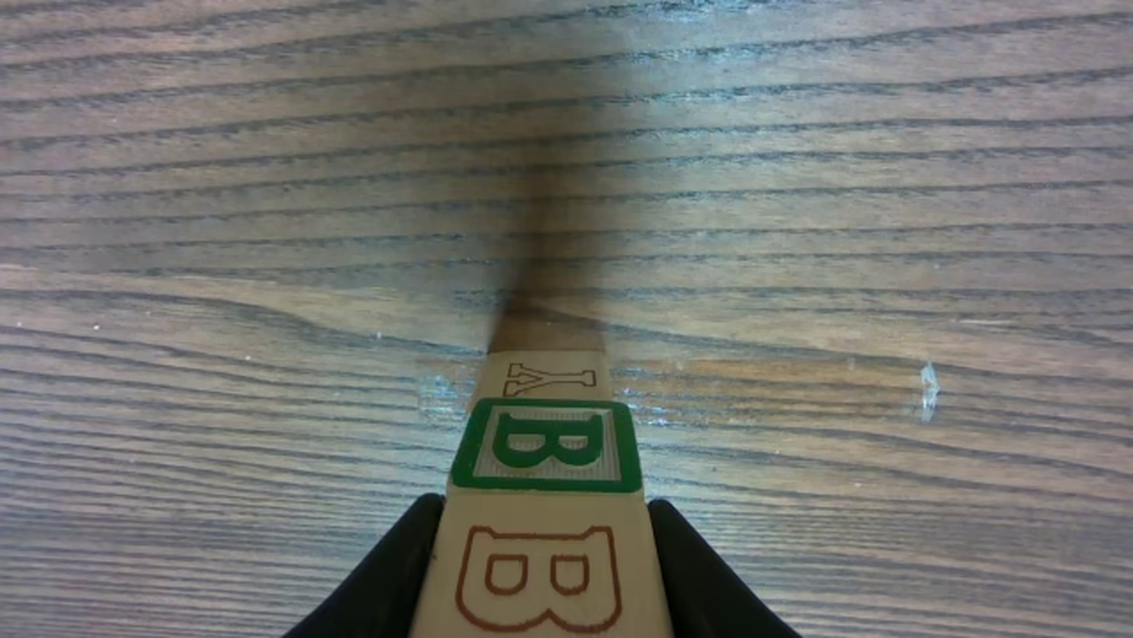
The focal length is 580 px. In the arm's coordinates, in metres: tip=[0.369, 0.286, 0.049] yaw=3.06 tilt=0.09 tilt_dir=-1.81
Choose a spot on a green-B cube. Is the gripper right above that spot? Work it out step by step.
Green-B cube: at (544, 449)
Going straight down, the gripper lands at: (559, 384)
Error right in the picture ~ -0.003 m
Error up in the picture ~ 0.013 m, ignoring height (the point only appears below the landing spot because of the viewpoint)
Picture right, in the arm's axes = (cos(yaw), sin(yaw)) = (cos(3.06), sin(3.06)) = (-0.997, 0.082)
Picture up, in the arm's axes = (-sin(yaw), cos(yaw)) = (-0.082, -0.997)
Move = error right * picture right + error up * picture up = -0.003 * (-0.997, 0.082) + 0.013 * (-0.082, -0.997) = (0.002, -0.013) m
Goal = tip + move = (0.369, 0.286) + (0.002, -0.013) = (0.371, 0.273) m
Length of the move = sqrt(0.002**2 + (-0.013)**2) = 0.013 m
Lined up (within 0.02 m)? 0.013 < 0.02, so yes
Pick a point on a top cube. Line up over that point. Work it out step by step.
Top cube: at (530, 585)
Going straight down, the gripper lands at: (559, 384)
Error right in the picture ~ -0.004 m
Error up in the picture ~ 0.011 m, ignoring height (the point only appears below the landing spot because of the viewpoint)
Picture right, in the arm's axes = (cos(yaw), sin(yaw)) = (cos(3.06), sin(3.06)) = (-0.997, 0.082)
Picture up, in the arm's axes = (-sin(yaw), cos(yaw)) = (-0.082, -0.997)
Move = error right * picture right + error up * picture up = -0.004 * (-0.997, 0.082) + 0.011 * (-0.082, -0.997) = (0.003, -0.011) m
Goal = tip + move = (0.369, 0.286) + (0.003, -0.011) = (0.372, 0.275) m
Length of the move = sqrt(0.003**2 + (-0.011)**2) = 0.011 m
Lined up already (within 0.02 m)? 0.011 < 0.02, so yes
